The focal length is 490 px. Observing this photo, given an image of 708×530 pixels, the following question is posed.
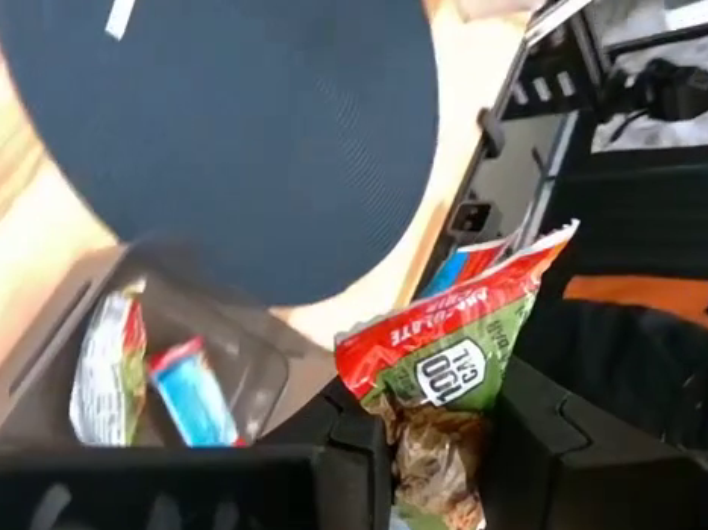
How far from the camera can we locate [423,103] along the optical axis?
50.8 centimetres

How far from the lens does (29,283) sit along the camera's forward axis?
0.918 feet

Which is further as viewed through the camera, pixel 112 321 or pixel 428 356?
pixel 112 321

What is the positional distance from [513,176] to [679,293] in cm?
95.0

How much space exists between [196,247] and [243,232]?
0.04 m

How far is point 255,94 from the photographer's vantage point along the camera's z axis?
371 millimetres

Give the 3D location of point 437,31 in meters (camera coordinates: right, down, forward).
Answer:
(0.090, -0.251, 0.522)

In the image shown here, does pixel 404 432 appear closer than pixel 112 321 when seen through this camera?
Yes

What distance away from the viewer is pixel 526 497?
0.06 m

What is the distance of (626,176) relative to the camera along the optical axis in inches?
92.20

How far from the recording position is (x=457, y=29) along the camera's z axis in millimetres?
547

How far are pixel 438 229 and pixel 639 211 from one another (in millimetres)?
2053

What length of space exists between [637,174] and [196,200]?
2.50m

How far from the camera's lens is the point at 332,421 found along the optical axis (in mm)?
66

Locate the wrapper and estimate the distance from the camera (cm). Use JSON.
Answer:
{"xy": [434, 458], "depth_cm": 7.3}

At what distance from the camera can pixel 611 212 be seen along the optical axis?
2.26 metres

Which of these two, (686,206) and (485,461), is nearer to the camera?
(485,461)

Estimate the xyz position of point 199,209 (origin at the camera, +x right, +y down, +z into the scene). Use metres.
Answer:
(-0.105, -0.038, 0.344)
